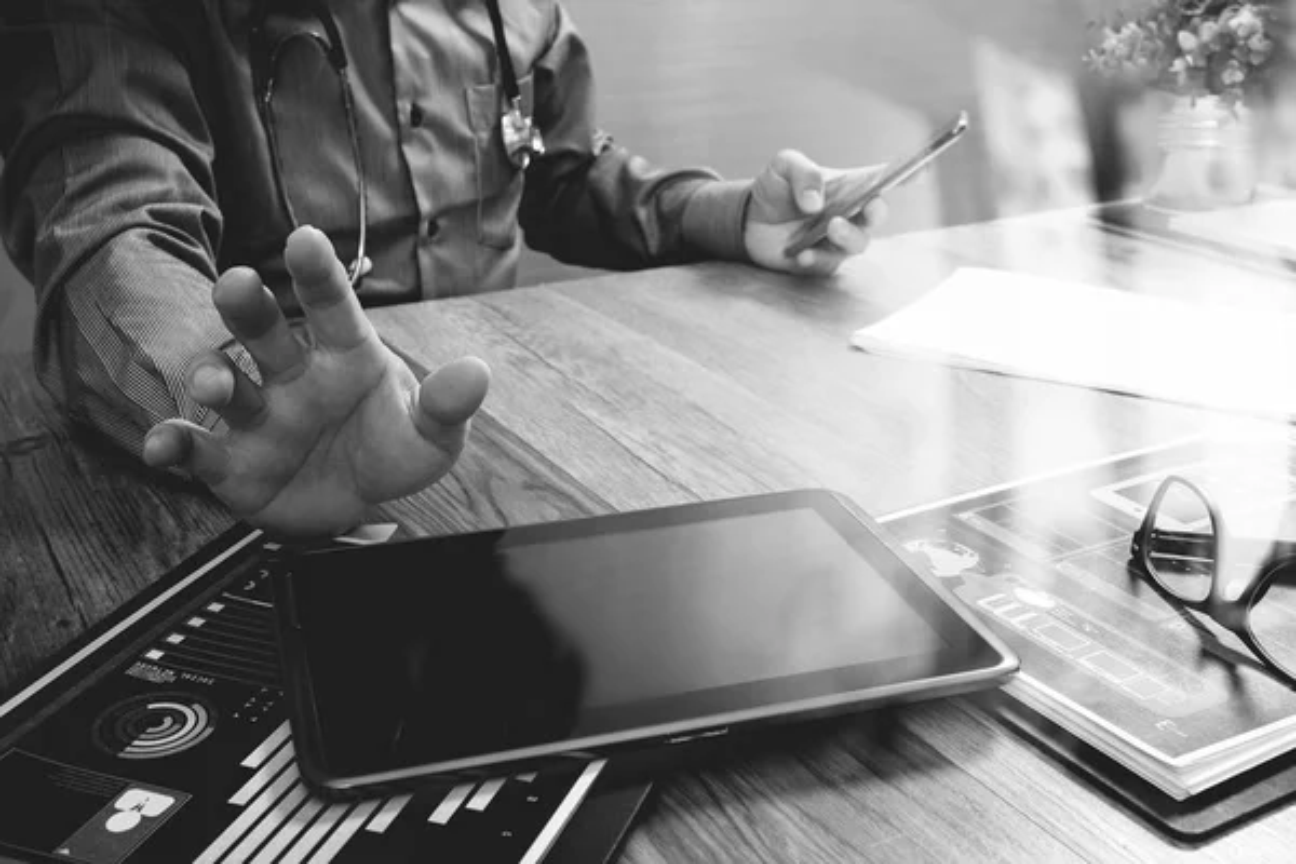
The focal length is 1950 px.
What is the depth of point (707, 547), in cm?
72.9
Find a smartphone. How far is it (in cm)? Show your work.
Location: (871, 186)
Edges: (785, 249), (966, 122)
Size in pixels = √((966 − 785)² + (249 − 122)²) = 221 px
Physical size ≈ 13.4 cm
Depth = focal length × physical size ÷ size in pixels = 1950 × 13.4 ÷ 221 = 118.2 cm
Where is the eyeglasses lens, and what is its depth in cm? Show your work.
Location: (1182, 543)
Edges: (1178, 482), (1186, 599)
Size in pixels = √((1186 − 1178)² + (599 − 482)²) = 117 px
Physical size ≈ 4.5 cm
Depth = focal length × physical size ÷ size in pixels = 1950 × 4.5 ÷ 117 = 75.0 cm
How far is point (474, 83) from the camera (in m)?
1.33
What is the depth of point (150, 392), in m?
0.91
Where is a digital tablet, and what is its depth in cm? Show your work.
Location: (603, 640)
Edges: (286, 672), (960, 601)
Size in pixels = √((960 − 286)² + (672 − 601)²) = 678 px
Physical size ≈ 23.2 cm
Depth = focal length × physical size ÷ size in pixels = 1950 × 23.2 ÷ 678 = 66.7 cm
